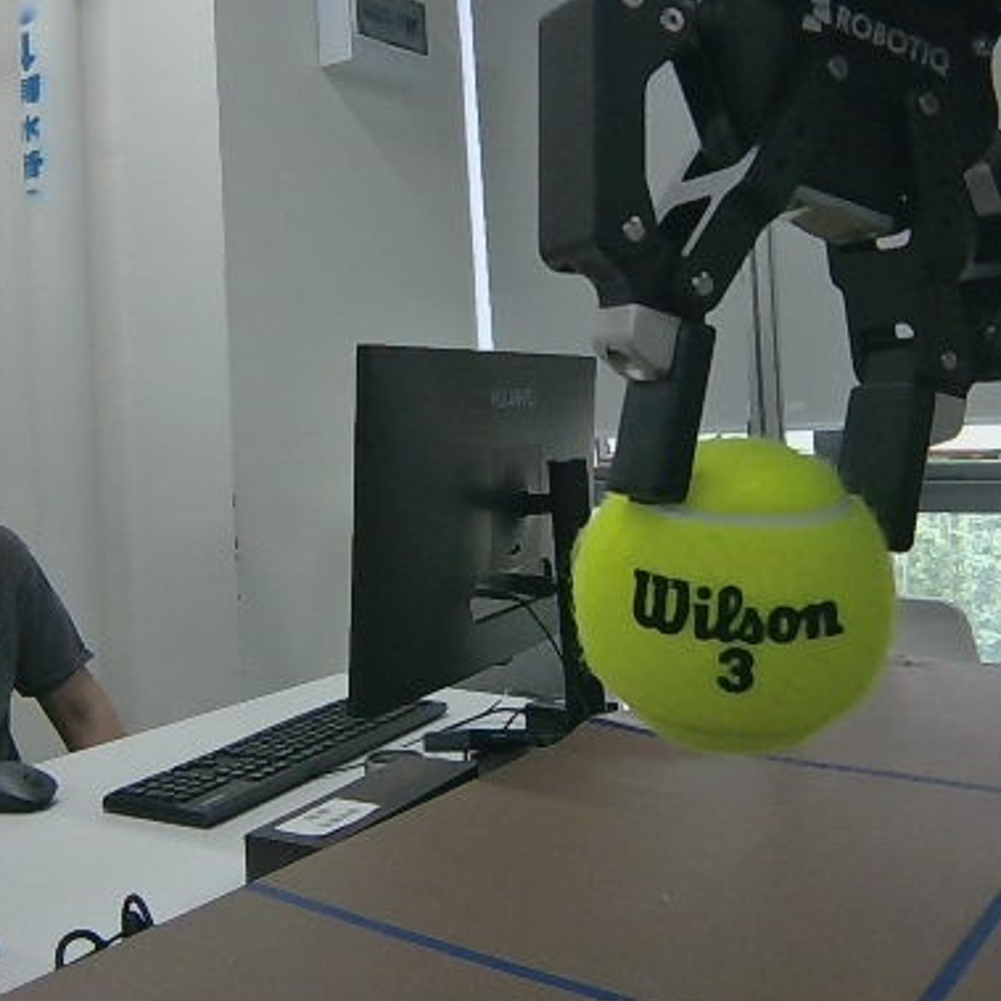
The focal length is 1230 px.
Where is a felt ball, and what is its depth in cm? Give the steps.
Position in the image: (735, 611)
Opposite edges: (600, 678), (875, 520)
Size in the image = √((875 - 600)² + (678 - 520)²) = 317 px
True size ≈ 6.6 cm
Depth = focal length · true size / size in the image = 1230 · 6.6 / 317 = 25.6 cm
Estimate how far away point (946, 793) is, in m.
0.865
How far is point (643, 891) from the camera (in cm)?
72.4
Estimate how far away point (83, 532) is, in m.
2.481
